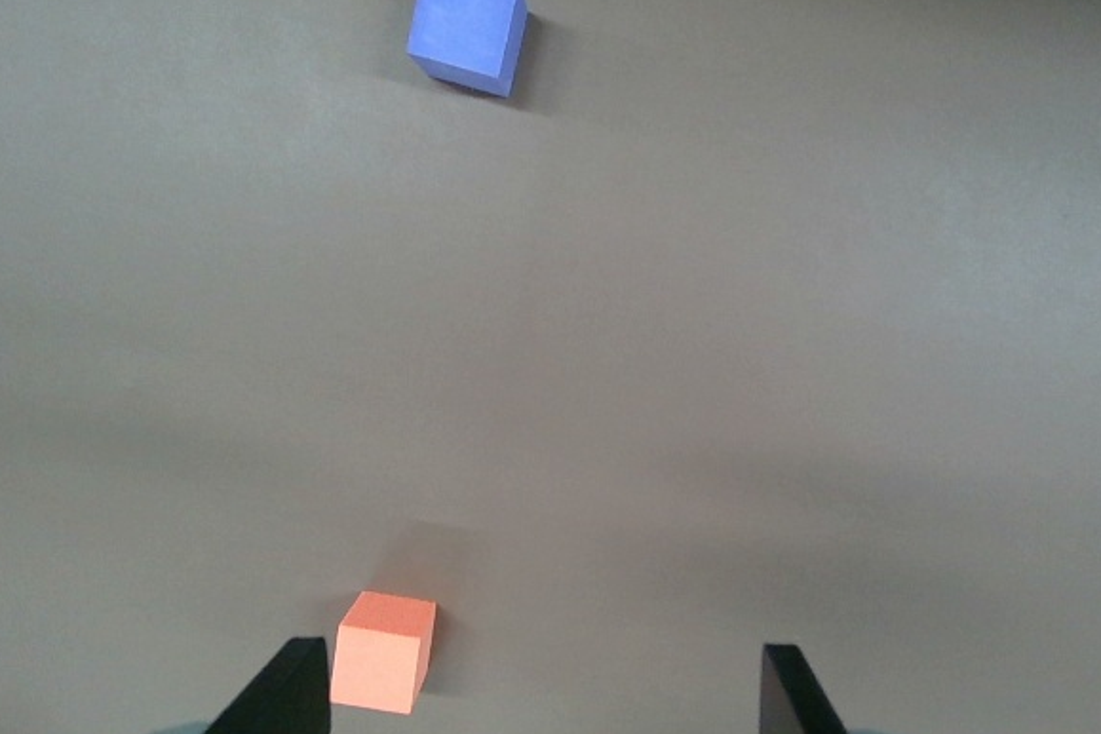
Prompt: In this gripper camera view, is the orange block seen at (381, 653) narrow enough to fit between fingers that open to 30 millimetres?
Response: Nope

Prompt: Considering only horizontal position, should the orange block seen at (381, 653) be moved right or left to be centred in the frame?
Response: Right

Prompt: vertically in the picture, does the orange block seen at (381, 653) go down or up to reach the blue block seen at (470, 14)?
Response: Up

